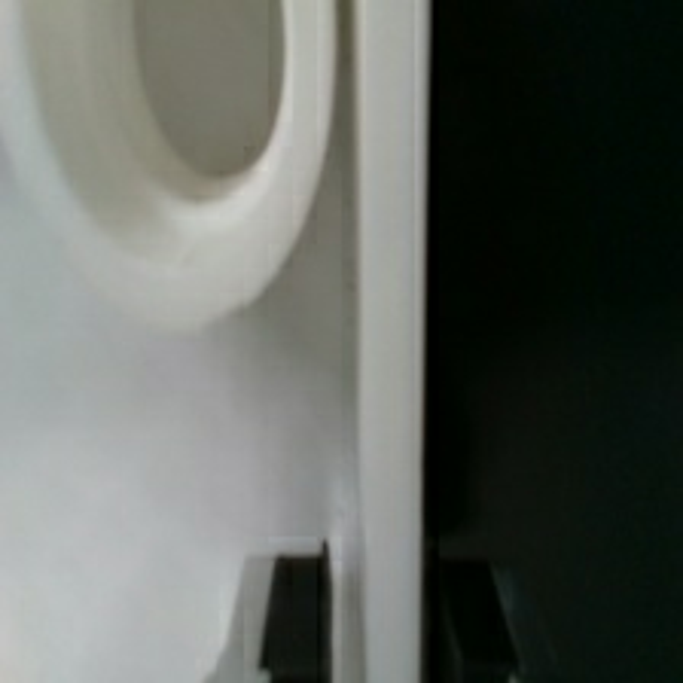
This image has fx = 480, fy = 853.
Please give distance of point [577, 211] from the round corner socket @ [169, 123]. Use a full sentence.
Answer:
Measured point to point, point [577, 211] and the round corner socket @ [169, 123] are 66 mm apart.
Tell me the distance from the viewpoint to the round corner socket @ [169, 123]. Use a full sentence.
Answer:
The range from the camera to the round corner socket @ [169, 123] is 73 mm.
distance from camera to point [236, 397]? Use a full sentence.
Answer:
The image puts point [236, 397] at a depth of 82 mm.
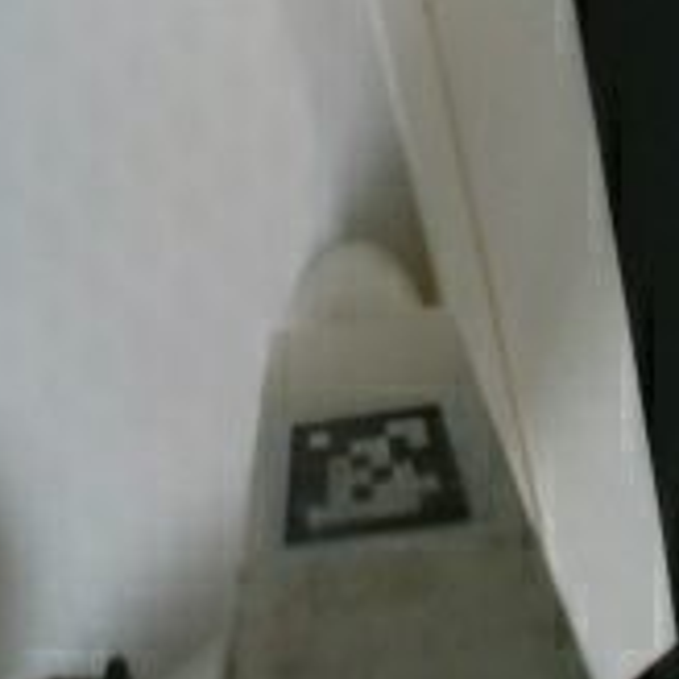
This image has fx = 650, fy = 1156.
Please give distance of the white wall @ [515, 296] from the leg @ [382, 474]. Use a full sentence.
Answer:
Measured point to point, the white wall @ [515, 296] and the leg @ [382, 474] are 42 mm apart.
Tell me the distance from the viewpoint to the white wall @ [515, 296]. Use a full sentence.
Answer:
The range from the camera to the white wall @ [515, 296] is 109 mm.
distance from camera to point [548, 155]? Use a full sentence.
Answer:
The image puts point [548, 155] at a depth of 105 mm.
